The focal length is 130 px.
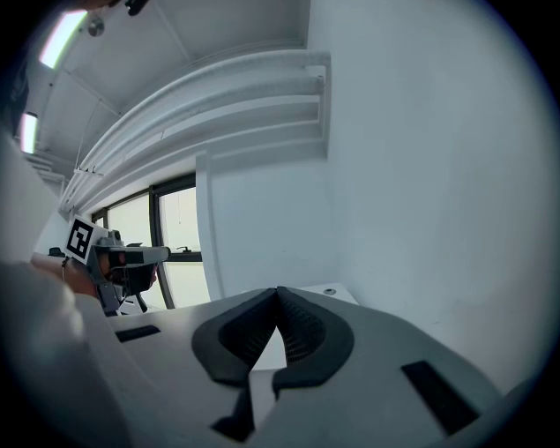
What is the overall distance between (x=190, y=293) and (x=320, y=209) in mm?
1697

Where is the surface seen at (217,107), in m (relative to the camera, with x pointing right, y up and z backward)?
(-0.444, 0.825, -0.707)

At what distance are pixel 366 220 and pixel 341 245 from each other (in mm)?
344

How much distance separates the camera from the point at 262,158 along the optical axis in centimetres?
95.6

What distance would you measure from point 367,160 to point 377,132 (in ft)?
0.40

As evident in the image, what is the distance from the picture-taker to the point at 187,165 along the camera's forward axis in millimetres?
1048

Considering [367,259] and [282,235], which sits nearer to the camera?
[367,259]

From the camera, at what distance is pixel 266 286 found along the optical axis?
95.7cm

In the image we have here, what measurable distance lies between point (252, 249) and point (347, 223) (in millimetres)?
667

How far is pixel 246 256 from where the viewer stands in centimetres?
96.8

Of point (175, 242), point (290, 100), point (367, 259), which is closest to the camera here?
point (367, 259)

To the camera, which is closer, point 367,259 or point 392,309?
point 392,309

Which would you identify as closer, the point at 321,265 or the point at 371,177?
the point at 371,177

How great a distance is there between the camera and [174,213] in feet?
4.25

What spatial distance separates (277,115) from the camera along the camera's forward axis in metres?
0.91

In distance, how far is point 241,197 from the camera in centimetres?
96.7

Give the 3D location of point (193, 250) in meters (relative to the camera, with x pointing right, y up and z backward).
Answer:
(-0.938, -0.285, -1.292)

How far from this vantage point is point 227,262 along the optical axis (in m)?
0.98

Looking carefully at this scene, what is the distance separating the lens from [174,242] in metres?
1.31

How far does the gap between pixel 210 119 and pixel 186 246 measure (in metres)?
1.28

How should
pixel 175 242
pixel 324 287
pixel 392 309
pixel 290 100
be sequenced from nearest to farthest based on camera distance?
pixel 392 309 < pixel 324 287 < pixel 290 100 < pixel 175 242

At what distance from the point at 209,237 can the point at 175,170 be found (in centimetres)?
82.7

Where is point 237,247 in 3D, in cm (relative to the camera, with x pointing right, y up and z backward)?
(-31.9, -17.7, -97.2)
